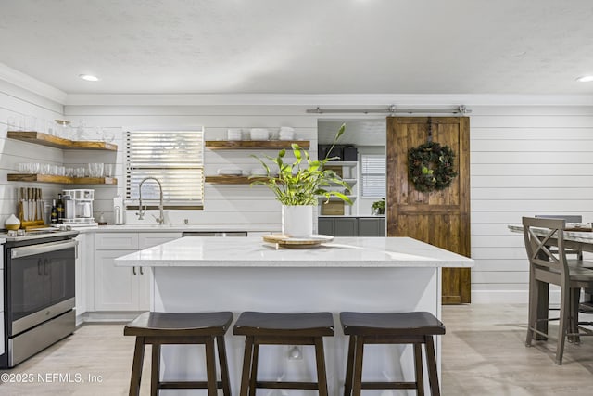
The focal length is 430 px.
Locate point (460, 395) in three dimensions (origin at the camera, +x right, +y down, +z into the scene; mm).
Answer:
(1030, 1235, 2680)

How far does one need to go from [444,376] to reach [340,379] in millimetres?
1054

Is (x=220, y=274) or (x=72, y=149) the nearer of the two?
(x=220, y=274)

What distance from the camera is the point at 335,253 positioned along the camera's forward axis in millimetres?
2193

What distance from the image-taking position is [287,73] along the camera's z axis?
4148 millimetres

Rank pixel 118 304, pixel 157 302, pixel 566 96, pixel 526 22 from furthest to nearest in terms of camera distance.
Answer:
pixel 566 96
pixel 118 304
pixel 526 22
pixel 157 302

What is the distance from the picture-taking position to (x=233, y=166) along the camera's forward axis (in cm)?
508

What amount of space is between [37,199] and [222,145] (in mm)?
1949

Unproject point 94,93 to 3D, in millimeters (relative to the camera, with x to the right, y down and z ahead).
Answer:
(-2320, -1200, 4906)

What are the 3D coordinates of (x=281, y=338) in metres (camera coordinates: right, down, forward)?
(-0.07, 0.62, 1.88)

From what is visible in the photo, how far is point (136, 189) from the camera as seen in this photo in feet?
16.7

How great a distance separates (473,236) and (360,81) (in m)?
2.32

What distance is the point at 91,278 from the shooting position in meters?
4.29

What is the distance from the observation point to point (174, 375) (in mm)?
2291

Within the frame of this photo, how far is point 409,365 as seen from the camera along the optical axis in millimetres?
2287

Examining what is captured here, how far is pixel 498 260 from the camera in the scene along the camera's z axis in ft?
16.9

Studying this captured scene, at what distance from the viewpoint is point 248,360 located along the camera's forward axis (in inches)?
75.4

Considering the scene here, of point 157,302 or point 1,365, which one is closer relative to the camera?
point 157,302

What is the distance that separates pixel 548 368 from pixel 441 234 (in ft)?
7.04

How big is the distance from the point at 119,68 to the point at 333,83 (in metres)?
2.10

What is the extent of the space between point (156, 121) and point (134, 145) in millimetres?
377

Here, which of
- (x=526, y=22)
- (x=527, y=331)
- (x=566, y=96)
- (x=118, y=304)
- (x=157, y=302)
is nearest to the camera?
(x=157, y=302)
